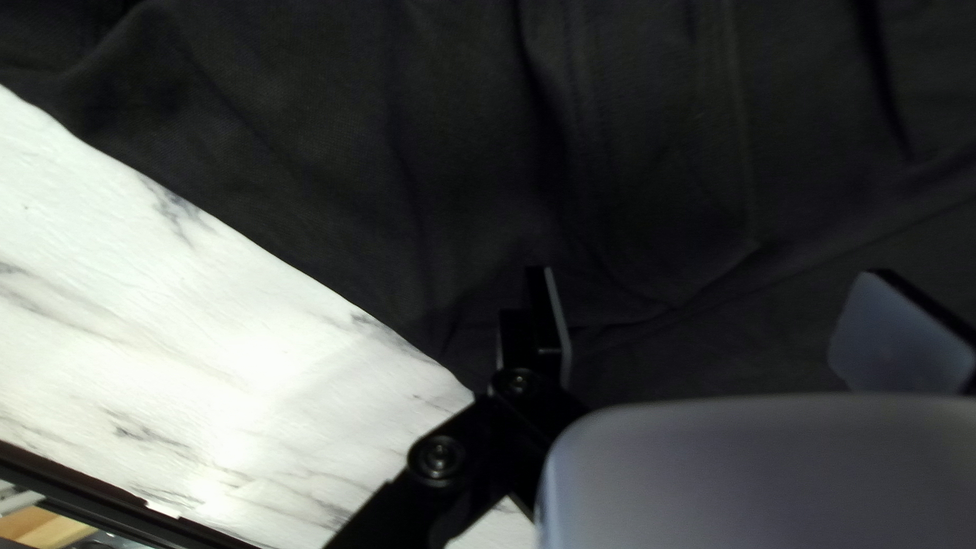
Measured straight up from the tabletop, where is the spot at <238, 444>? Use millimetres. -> 0mm
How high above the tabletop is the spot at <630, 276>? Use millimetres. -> 15mm
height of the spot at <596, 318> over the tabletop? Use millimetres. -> 18mm
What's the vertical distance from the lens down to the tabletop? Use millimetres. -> 163mm
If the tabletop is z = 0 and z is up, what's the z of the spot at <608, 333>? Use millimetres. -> 15mm
